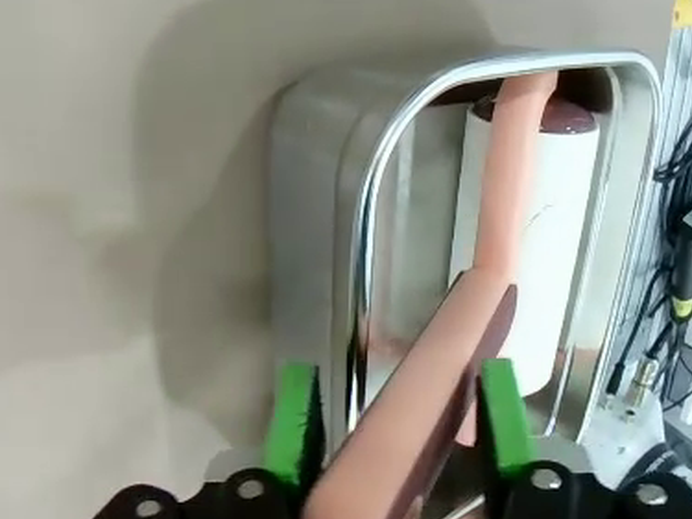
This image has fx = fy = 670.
The spot at pixel 87,398 is at a depth of 7 inches.
The z-distance from the camera to the spot at pixel 648,32 is 11 inches.
Relative to the camera, the spot at pixel 157,453 sits at a depth of 8 inches.
The spot at pixel 93,473 has a depth from the camera of 7 inches.
Of the spot at pixel 133,259 and the spot at pixel 89,69, the more remote from the camera is the spot at pixel 133,259.
From the viewpoint of this photo, the spot at pixel 37,43 is 5 inches away.
The actual distance between the spot at pixel 157,453 and the spot at pixel 37,43 is close to 5 inches.
